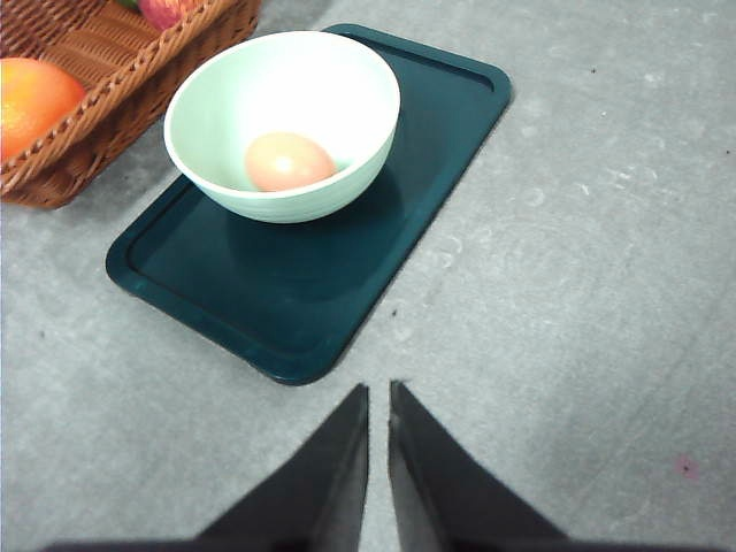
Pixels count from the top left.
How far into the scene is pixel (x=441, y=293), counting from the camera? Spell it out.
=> Two hundred ninety-eight millimetres
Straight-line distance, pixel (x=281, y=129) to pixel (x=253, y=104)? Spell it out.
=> Twenty-three millimetres
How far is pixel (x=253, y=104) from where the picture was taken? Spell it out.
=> Three hundred forty millimetres
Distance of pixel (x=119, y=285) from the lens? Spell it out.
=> Three hundred nine millimetres
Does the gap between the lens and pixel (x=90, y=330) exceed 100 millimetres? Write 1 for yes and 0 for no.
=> 1
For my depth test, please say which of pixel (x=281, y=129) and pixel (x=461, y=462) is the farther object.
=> Pixel (x=281, y=129)
